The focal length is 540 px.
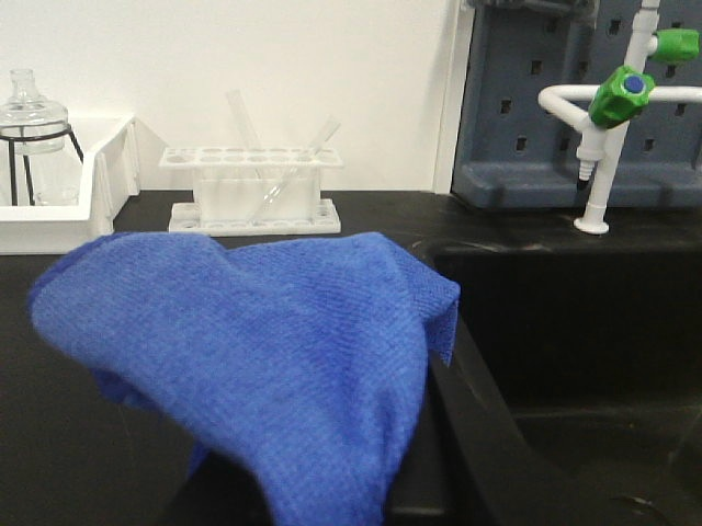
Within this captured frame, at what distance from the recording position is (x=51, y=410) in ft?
1.369

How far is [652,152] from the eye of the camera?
2.830ft

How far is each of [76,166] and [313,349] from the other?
0.669 metres

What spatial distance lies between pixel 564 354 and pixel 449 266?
0.758 feet

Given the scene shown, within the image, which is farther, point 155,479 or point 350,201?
point 350,201

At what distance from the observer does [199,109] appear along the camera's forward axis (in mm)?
780

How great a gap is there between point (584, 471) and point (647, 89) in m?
0.522

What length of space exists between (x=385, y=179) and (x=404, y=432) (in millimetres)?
786

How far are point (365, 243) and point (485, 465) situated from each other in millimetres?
59

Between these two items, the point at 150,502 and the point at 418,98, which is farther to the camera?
the point at 418,98

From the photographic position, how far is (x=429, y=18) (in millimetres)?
762

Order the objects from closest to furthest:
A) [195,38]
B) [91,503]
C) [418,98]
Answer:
1. [91,503]
2. [195,38]
3. [418,98]

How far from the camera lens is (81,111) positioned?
76.5cm

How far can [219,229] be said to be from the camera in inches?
27.33

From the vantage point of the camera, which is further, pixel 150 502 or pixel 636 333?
pixel 636 333

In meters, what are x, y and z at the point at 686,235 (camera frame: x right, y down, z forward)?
(0.459, -0.014, 0.753)

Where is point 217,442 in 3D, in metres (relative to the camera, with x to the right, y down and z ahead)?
(-0.021, 0.031, 0.085)

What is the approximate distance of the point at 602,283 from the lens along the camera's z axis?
73.1 cm

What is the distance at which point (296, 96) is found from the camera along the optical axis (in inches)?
31.03

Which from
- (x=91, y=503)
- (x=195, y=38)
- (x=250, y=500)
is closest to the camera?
(x=250, y=500)

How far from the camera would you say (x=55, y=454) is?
0.381m

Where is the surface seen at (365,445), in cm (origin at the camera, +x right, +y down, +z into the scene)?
(0.2, 3.1, 8.5)
